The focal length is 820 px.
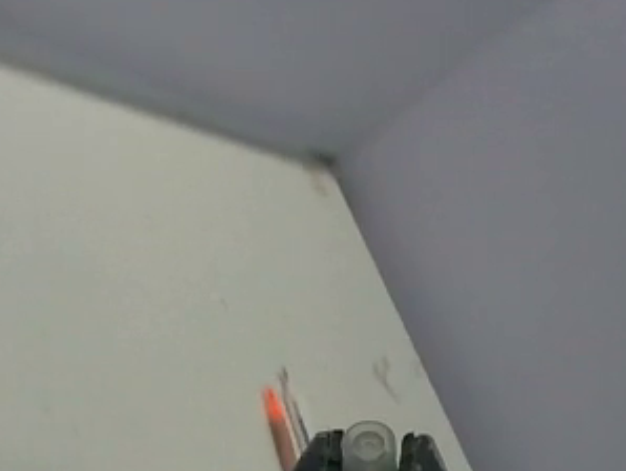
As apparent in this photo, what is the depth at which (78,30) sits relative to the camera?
683mm

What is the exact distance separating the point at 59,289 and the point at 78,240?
4.9 cm

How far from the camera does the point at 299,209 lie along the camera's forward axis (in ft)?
2.805

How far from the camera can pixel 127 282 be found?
595mm

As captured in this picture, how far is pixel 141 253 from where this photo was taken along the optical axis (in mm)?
626

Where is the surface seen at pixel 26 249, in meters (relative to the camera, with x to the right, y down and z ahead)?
(-0.177, 0.010, 0.542)

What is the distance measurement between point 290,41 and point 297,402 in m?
0.342

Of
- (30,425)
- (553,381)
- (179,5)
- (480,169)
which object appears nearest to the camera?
(30,425)

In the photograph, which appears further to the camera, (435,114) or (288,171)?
(435,114)

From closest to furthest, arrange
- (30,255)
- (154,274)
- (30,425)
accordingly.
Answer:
(30,425), (30,255), (154,274)

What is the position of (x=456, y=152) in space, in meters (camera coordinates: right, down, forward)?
(0.168, -0.096, 0.948)

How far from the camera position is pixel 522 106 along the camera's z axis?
91.0 centimetres

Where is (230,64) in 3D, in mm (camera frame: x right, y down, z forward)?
(-73, -156, 789)

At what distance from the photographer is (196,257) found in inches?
26.52

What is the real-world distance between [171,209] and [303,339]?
15.7 centimetres

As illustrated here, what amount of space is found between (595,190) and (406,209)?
22.8 centimetres

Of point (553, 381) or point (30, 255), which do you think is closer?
point (30, 255)

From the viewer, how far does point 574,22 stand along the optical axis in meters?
0.888

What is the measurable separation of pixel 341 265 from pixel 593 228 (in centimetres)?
26.9

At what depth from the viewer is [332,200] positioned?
92.9 cm

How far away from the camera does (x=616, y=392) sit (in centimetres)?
80.1

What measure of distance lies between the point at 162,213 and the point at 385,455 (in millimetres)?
553

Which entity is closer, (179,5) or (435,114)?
(179,5)
